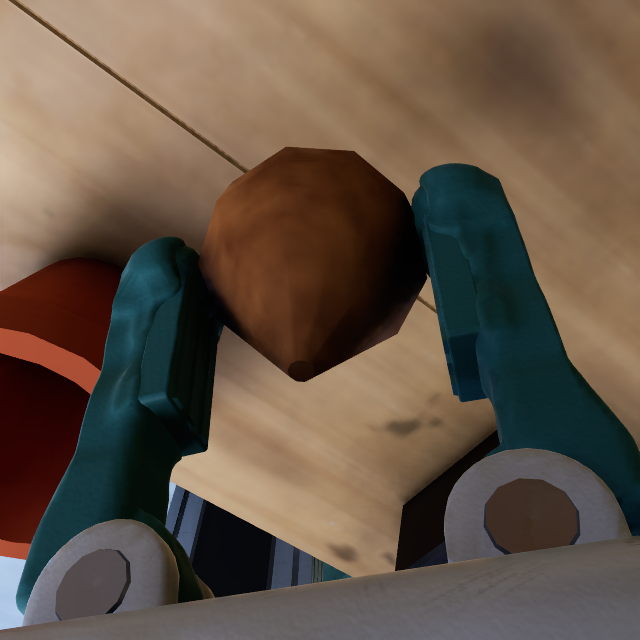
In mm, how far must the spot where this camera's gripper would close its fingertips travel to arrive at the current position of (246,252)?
23

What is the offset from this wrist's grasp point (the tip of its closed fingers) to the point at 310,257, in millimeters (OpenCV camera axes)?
(0, 4, -25)

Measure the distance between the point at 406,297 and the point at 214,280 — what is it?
35mm

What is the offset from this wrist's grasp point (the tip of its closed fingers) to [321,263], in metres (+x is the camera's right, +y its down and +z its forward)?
(0.002, 0.005, -0.026)

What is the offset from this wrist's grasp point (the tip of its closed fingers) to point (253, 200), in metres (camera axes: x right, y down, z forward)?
(-0.010, -0.007, -0.017)

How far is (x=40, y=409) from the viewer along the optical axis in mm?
245

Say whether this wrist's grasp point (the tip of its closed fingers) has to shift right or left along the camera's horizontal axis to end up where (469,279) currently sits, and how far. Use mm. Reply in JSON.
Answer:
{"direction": "right", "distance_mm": 24}

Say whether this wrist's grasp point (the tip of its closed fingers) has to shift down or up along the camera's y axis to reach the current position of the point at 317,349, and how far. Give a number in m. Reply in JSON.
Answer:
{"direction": "down", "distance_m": 0.018}

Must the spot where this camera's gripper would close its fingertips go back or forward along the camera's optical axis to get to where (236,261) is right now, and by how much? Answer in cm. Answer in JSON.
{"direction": "back", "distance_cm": 1.8}

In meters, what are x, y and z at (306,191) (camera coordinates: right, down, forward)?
(-0.002, -0.022, 0.103)

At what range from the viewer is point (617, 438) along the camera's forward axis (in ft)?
0.23

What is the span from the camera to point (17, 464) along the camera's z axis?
0.23m

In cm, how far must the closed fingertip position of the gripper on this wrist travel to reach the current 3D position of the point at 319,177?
2.1

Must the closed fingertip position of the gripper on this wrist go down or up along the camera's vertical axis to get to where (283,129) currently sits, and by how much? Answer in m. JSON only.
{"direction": "up", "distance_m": 0.053}

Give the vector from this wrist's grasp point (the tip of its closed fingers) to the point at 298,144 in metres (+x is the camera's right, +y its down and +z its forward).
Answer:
(-0.006, -0.049, 0.095)

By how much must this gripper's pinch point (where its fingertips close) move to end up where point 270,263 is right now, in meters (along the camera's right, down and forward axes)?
(-0.006, 0.004, -0.024)

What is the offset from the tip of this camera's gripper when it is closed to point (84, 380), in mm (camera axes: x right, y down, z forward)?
(-64, 30, 49)

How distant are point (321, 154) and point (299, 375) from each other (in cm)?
4.5

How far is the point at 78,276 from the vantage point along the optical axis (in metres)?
0.22

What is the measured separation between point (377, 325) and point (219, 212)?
0.113 ft
